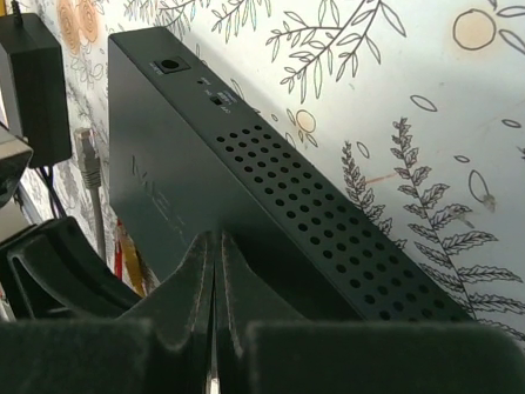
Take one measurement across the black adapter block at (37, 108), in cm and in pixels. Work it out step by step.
True size ≈ 10.9 cm
Edge pixels: (22, 24), (47, 164)
Apparent size = √((47 - 22)² + (164 - 24)²) = 142 px
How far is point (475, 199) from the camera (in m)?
0.10
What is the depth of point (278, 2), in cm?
13.4
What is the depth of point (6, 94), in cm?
35.6
